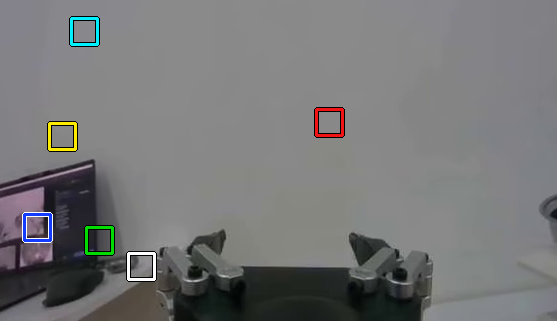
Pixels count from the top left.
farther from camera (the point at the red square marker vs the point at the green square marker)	The point at the green square marker
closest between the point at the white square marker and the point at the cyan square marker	The point at the white square marker
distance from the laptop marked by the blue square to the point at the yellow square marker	23.1 cm
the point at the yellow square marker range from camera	78.5 cm
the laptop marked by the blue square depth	75.4 cm
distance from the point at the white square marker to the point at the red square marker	47.0 cm
